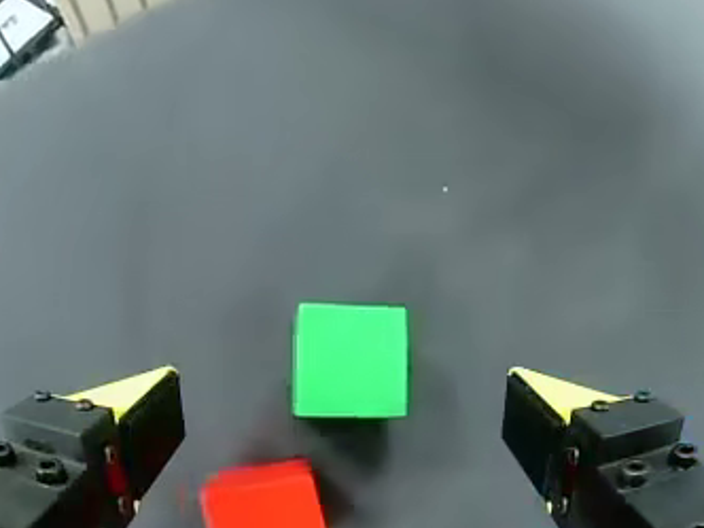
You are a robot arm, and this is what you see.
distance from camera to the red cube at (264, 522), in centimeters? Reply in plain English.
From the viewpoint of this photo, the red cube at (264, 522) is 10.1 centimeters away.
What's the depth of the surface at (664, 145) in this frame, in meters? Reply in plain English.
The surface at (664, 145) appears at a camera distance of 0.194 meters.
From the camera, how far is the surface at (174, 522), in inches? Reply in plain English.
From the lens, the surface at (174, 522) is about 4.8 inches away.
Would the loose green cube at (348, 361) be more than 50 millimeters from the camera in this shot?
Yep
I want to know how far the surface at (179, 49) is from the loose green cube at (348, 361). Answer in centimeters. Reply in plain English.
distance from the surface at (179, 49) to the loose green cube at (348, 361) is roughly 15.1 centimeters
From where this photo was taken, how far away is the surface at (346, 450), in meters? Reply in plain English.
Measured from the camera, the surface at (346, 450) is 0.137 meters away.
